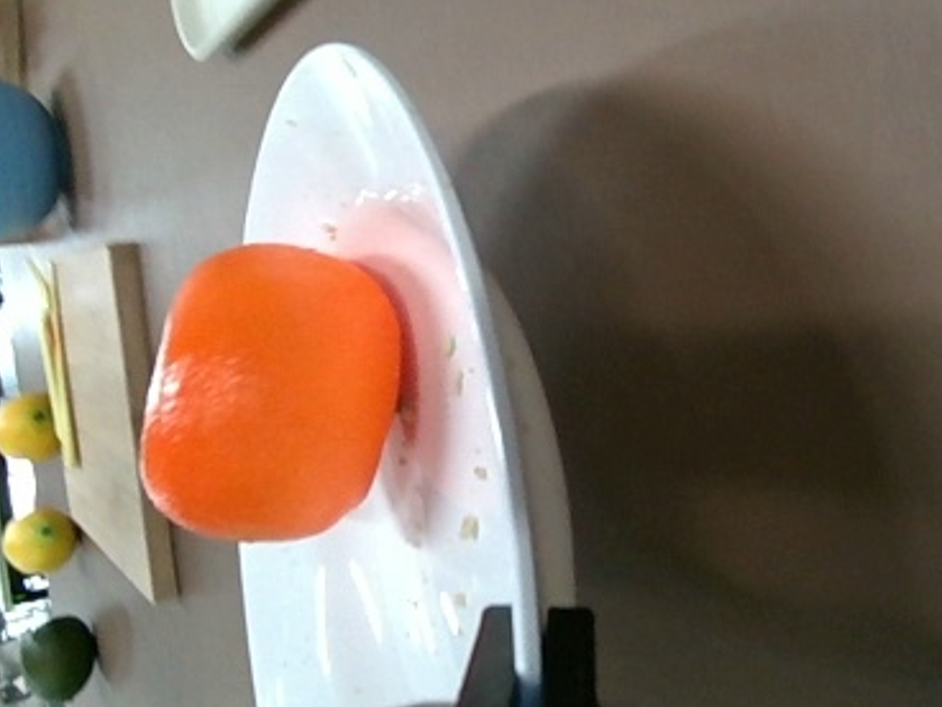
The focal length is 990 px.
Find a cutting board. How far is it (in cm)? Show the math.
Pixel: (101, 280)
Edge pixels: (91, 249), (125, 577)
Apparent size = √((125 - 91)² + (577 - 249)²) = 330 px
True size ≈ 23.1 cm
Depth = focal length × true size / apparent size = 990 × 23.1 / 330 = 69.3 cm
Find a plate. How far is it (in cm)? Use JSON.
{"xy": [362, 613], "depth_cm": 28.8}
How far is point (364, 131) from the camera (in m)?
0.24
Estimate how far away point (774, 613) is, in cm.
20.2
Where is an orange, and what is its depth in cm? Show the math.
Pixel: (272, 406)
Edge pixels: (237, 539), (309, 251)
Apparent size = √((309 - 237)² + (539 - 251)²) = 297 px
True size ≈ 7.5 cm
Depth = focal length × true size / apparent size = 990 × 7.5 / 297 = 25.0 cm
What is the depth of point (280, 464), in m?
0.24
